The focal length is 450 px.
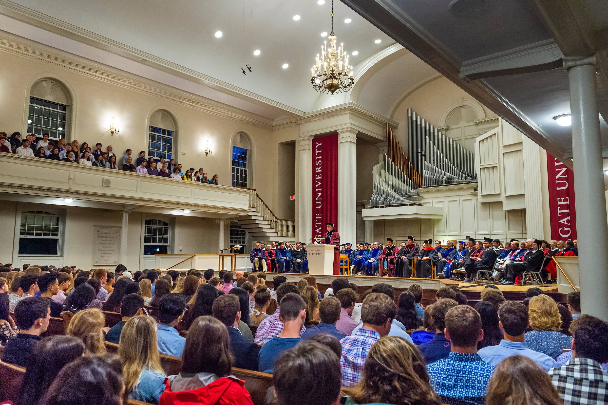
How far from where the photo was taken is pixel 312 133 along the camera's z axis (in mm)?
17297

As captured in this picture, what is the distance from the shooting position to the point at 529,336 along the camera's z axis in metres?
3.22

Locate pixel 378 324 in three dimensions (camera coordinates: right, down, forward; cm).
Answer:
(43, 71, 262)

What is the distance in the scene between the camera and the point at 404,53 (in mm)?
15516

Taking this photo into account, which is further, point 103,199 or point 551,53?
point 103,199

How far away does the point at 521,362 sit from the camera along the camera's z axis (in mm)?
1416

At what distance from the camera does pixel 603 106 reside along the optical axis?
5.75 m

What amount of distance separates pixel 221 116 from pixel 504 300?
1440cm

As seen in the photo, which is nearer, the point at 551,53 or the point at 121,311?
the point at 121,311

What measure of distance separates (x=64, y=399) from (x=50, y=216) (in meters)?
13.5

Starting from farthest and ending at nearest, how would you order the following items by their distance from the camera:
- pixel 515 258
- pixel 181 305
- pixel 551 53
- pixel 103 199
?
pixel 103 199, pixel 515 258, pixel 551 53, pixel 181 305

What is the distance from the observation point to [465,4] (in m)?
3.62

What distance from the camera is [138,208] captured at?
44.3 feet

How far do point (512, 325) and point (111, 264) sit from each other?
13341 mm

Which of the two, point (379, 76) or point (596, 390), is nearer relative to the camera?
point (596, 390)

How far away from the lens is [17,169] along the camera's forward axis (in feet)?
34.9

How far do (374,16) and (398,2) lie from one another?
211 millimetres

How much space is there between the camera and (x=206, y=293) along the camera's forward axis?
3.80 m

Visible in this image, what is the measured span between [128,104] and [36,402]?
14383mm

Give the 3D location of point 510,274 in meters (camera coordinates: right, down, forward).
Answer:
(4.26, 1.49, 9.25)

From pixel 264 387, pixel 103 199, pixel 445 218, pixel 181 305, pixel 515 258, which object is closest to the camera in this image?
pixel 264 387

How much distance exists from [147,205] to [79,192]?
195cm

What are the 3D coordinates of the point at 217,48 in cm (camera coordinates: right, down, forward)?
(-281, -499, 1447)
